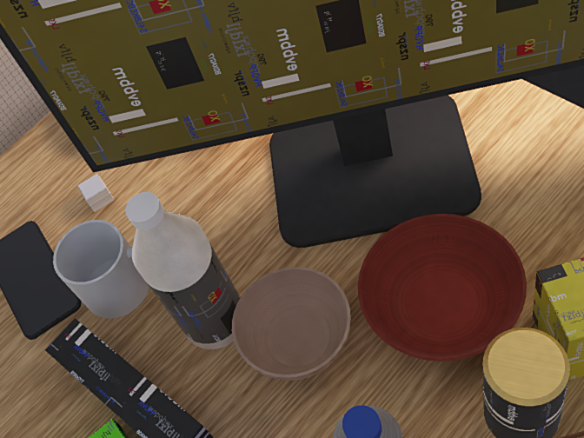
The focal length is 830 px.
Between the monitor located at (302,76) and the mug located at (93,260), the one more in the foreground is the monitor.
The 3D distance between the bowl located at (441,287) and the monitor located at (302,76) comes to 25.3 centimetres.
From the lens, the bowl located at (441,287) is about 84.1 centimetres away.
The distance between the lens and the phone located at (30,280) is 94.3 centimetres.
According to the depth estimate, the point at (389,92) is 82.6 centimetres from the camera.
